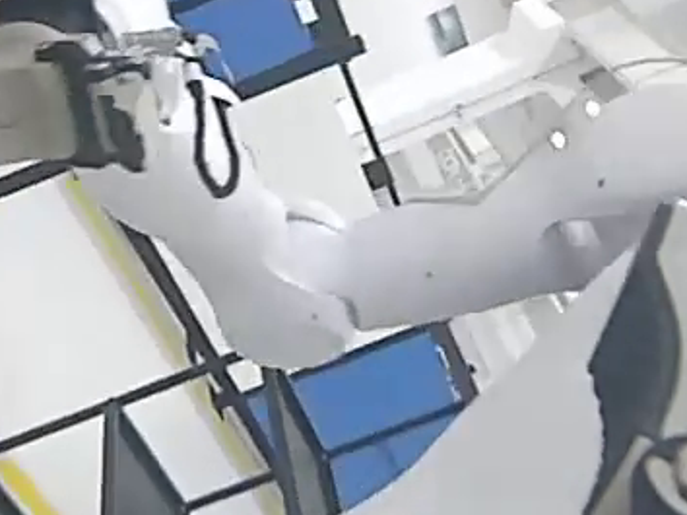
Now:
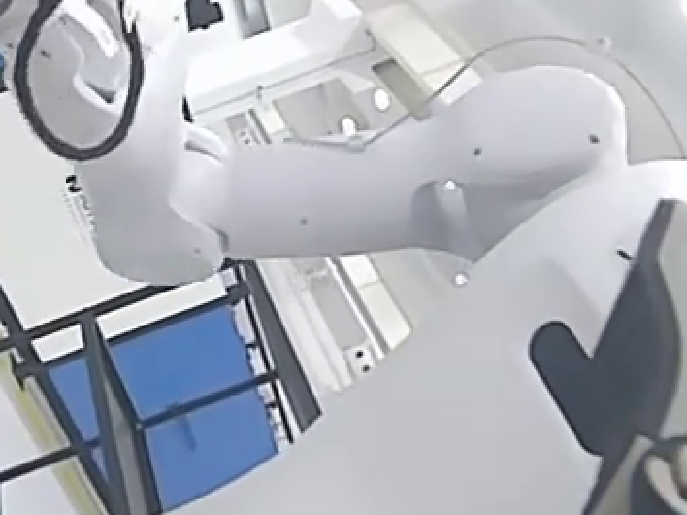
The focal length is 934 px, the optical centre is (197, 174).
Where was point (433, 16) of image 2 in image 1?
[644, 18]
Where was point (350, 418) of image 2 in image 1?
[451, 448]
